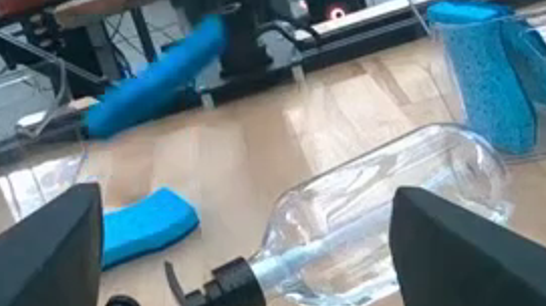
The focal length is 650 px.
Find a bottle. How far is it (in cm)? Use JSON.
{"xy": [321, 266], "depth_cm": 35.3}
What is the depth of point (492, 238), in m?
0.08
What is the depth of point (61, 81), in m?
0.80
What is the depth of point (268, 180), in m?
0.56
